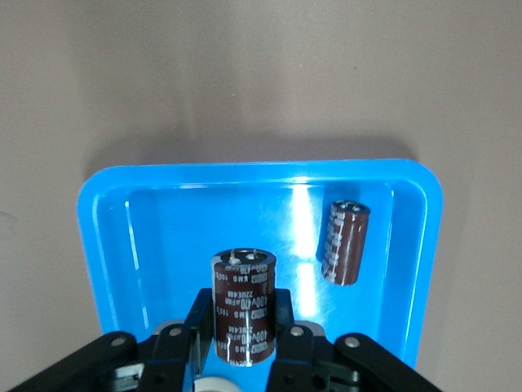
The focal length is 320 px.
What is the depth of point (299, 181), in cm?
21.6
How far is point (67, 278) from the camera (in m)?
0.272
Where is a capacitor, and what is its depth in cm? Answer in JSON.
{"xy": [243, 293], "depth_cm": 13.4}
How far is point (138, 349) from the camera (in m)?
0.113
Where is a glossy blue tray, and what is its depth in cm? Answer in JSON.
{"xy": [155, 222], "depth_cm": 25.7}
